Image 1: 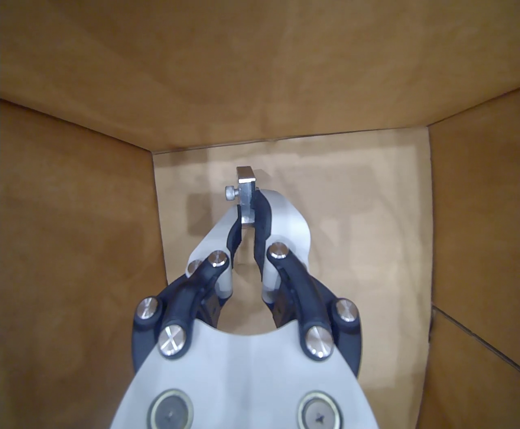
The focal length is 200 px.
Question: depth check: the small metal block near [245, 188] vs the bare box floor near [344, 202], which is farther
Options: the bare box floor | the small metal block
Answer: the bare box floor

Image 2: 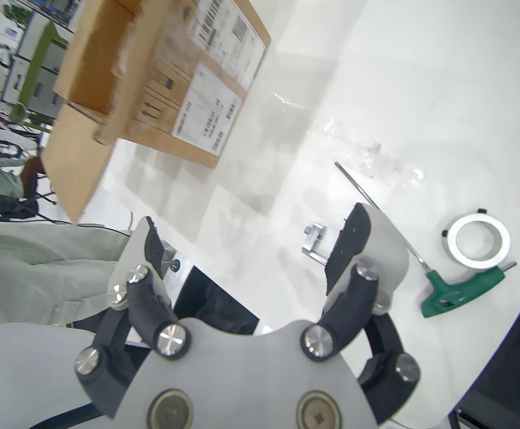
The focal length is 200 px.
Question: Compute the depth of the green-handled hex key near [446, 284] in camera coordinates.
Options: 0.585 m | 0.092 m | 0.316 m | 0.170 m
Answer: 0.170 m

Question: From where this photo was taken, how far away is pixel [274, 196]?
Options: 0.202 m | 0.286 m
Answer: 0.286 m

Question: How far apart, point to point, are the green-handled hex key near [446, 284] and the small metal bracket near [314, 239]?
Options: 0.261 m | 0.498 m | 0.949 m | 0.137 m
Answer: 0.137 m

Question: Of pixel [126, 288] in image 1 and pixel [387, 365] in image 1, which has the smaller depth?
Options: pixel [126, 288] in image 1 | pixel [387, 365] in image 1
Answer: pixel [126, 288] in image 1

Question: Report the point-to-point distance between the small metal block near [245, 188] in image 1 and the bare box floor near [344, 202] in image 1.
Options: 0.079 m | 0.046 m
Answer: 0.079 m

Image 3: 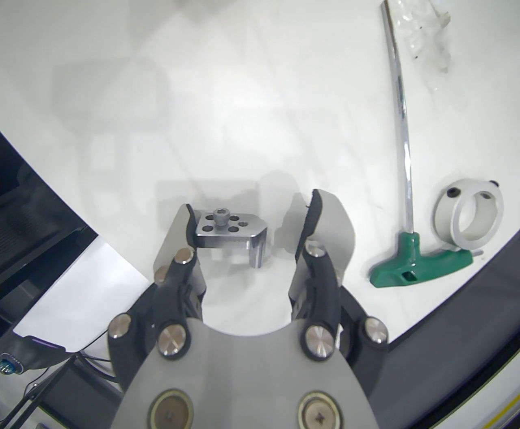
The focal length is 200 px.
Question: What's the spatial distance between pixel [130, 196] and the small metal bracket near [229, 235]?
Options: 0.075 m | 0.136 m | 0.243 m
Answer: 0.075 m

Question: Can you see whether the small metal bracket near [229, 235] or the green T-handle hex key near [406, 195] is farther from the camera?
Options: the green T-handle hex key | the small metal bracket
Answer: the green T-handle hex key

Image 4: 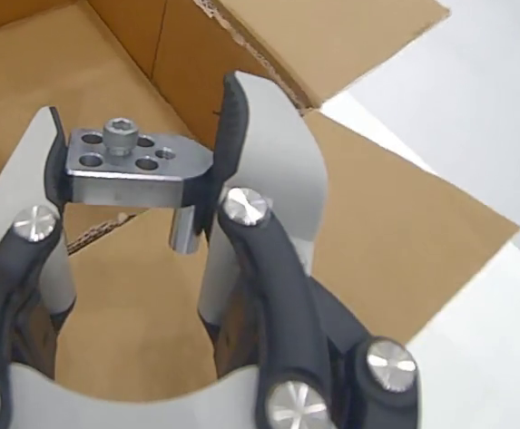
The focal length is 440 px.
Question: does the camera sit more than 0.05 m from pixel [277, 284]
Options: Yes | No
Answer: Yes

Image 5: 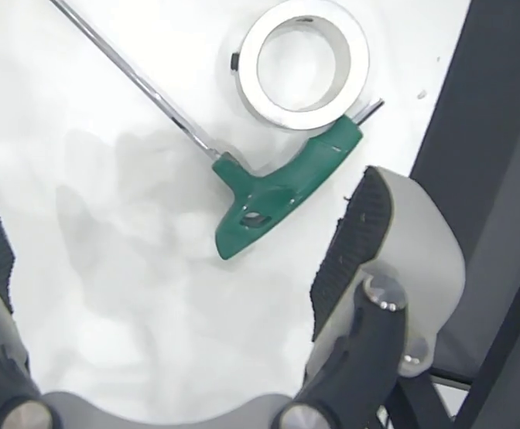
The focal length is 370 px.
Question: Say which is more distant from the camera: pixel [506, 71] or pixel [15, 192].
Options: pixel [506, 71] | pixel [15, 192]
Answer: pixel [506, 71]

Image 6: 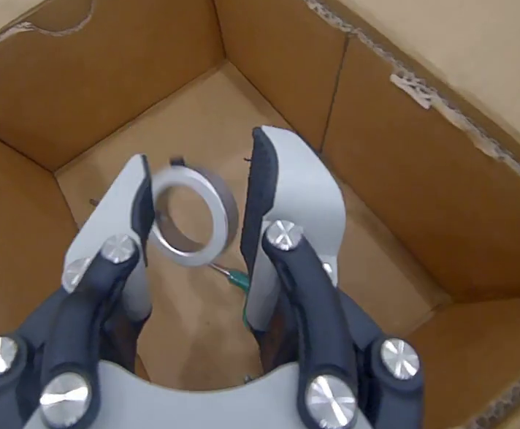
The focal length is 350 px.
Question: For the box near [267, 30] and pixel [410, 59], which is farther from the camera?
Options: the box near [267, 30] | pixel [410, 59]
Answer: the box near [267, 30]

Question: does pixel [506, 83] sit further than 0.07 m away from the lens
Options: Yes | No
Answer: Yes

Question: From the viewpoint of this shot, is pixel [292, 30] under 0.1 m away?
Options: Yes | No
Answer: No

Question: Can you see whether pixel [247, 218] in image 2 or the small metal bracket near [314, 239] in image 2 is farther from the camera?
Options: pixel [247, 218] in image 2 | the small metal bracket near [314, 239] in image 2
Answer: pixel [247, 218] in image 2

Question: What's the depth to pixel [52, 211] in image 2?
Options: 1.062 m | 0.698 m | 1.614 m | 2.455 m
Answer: 2.455 m

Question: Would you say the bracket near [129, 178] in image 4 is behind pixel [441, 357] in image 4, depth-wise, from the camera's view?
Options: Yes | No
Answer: No

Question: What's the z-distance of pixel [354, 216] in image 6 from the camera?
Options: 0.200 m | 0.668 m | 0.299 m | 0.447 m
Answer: 0.299 m

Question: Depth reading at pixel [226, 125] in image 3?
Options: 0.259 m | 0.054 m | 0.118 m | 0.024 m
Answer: 0.118 m

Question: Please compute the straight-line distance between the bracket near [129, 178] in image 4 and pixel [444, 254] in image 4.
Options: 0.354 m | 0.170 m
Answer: 0.170 m

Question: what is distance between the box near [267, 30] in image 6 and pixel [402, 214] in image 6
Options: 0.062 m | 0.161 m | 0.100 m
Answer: 0.161 m

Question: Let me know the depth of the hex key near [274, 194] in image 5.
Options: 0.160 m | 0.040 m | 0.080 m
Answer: 0.160 m

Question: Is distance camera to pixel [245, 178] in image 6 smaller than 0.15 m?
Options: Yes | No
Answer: No

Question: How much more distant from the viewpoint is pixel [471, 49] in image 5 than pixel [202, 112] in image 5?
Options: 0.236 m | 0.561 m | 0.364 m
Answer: 0.561 m

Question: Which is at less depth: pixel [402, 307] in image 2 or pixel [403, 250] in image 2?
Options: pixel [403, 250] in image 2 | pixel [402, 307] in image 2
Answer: pixel [403, 250] in image 2

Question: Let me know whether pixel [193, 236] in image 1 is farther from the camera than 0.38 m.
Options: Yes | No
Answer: No

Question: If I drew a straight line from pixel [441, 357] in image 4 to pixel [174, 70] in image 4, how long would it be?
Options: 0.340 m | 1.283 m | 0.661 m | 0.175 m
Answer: 0.340 m

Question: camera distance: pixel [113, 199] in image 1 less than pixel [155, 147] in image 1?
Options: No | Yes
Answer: Yes

